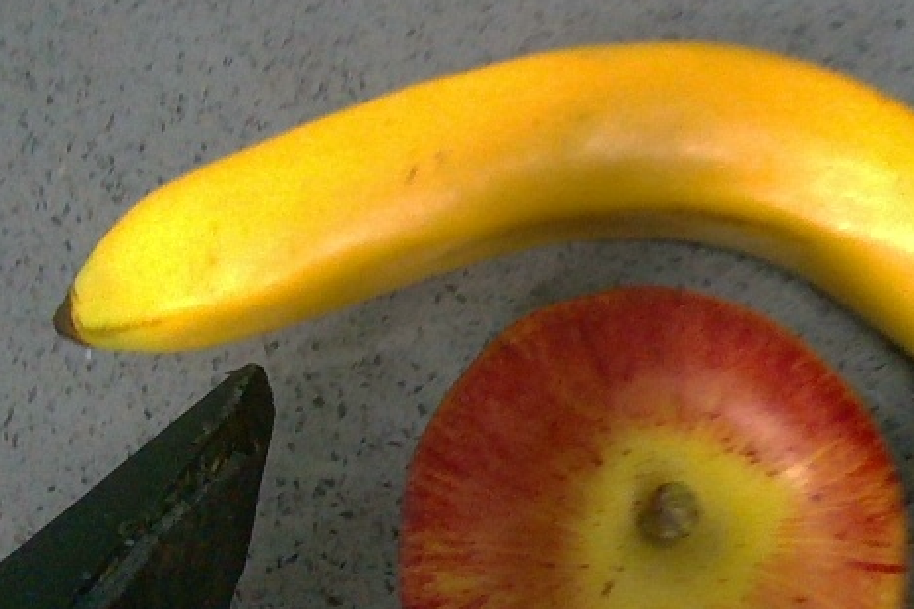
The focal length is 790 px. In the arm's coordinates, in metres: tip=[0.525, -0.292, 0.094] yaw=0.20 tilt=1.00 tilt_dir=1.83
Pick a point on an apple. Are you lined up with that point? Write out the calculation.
Apple: at (654, 519)
Where the gripper would land if lowered straight down: (583, 378)
Error right in the image ~ 0.008 m
Error up in the image ~ -0.017 m
Image right, in the arm's axes = (cos(yaw), sin(yaw)) = (cos(0.20), sin(0.20)) = (0.980, 0.199)
Image up, in the arm's axes = (-sin(yaw), cos(yaw)) = (-0.199, 0.980)
Move = error right * image right + error up * image up = 0.008 * (0.980, 0.199) + (-0.017) * (-0.199, 0.980) = (0.011, -0.015) m
Goal = tip + move = (0.525, -0.292) + (0.011, -0.015) = (0.536, -0.307) m
Distance to move = sqrt(0.011**2 + (-0.015)**2) = 0.019 m
Lined up (within 0.02 m)? 0.019 < 0.02, so yes
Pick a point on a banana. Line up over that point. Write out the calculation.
Banana: at (576, 172)
Where the gripper would land if lowered straight down: (583, 378)
Error right in the image ~ 0.000 m
Error up in the image ~ 0.042 m
Image right, in the arm's axes = (cos(yaw), sin(yaw)) = (cos(0.20), sin(0.20)) = (0.980, 0.199)
Image up, in the arm's axes = (-sin(yaw), cos(yaw)) = (-0.199, 0.980)
Move = error right * image right + error up * image up = 0.000 * (0.980, 0.199) + 0.042 * (-0.199, 0.980) = (-0.008, 0.041) m
Goal = tip + move = (0.525, -0.292) + (-0.008, 0.041) = (0.517, -0.251) m
Distance to move = sqrt((-0.008)**2 + 0.041**2) = 0.042 m
Lined up before the move (within 0.02 m)? 0.042 >= 0.02, so no
